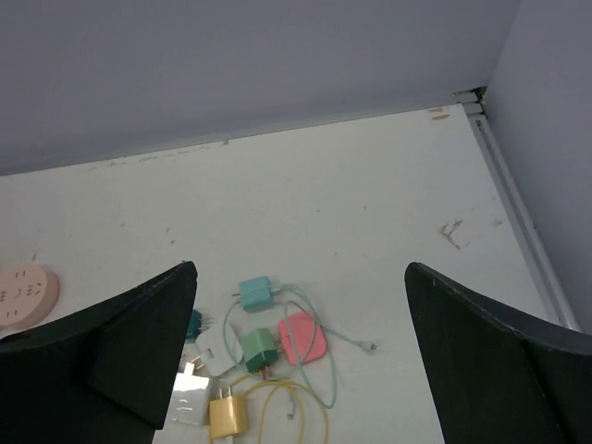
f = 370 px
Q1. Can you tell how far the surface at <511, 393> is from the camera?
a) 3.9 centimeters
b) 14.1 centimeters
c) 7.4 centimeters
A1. c

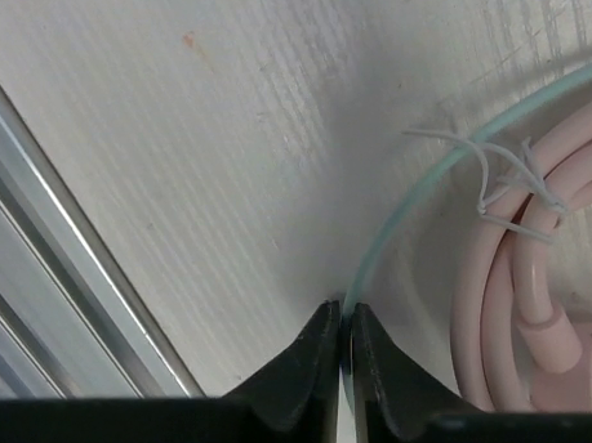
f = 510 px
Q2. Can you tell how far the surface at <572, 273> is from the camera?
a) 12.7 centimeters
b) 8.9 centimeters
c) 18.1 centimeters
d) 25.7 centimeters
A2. a

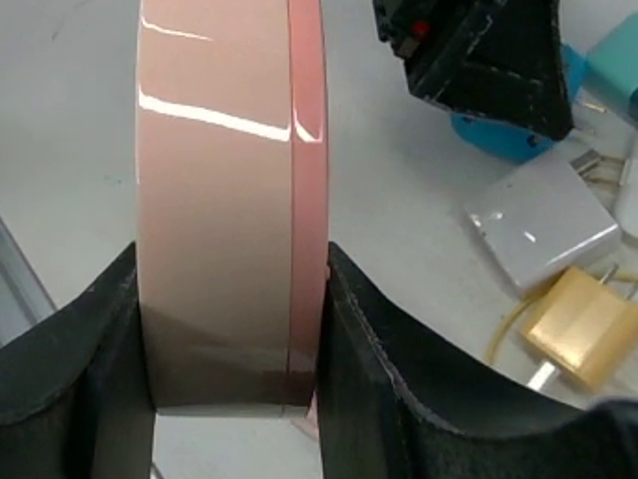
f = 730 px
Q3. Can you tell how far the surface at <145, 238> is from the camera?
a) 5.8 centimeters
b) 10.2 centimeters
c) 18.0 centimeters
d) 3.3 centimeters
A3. b

